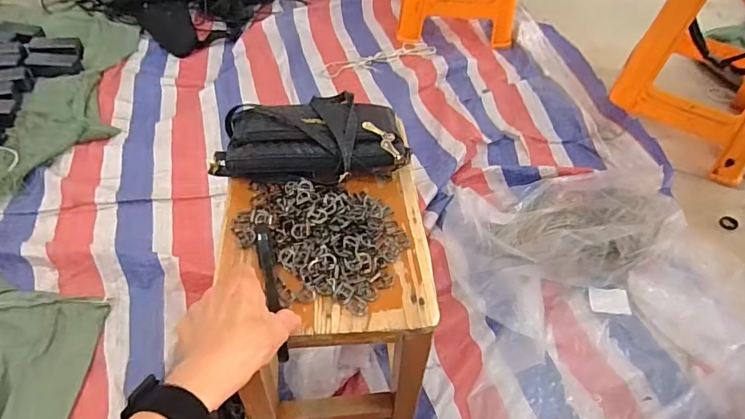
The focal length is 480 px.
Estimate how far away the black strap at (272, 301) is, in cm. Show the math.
Edges: (260, 225), (287, 360)
Real size ≈ 13.9 cm
Apparent size = √((287 − 260)² + (360 − 225)²) = 138 px
Depth = focal length × real size ÷ apparent size = 480 × 13.9 ÷ 138 = 48.3 cm
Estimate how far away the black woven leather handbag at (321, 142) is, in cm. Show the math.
Edges: (208, 168), (407, 142)
Real size ≈ 24.6 cm
Apparent size = √((407 − 208)² + (168 − 142)²) = 201 px
Depth = focal length × real size ÷ apparent size = 480 × 24.6 ÷ 201 = 58.7 cm
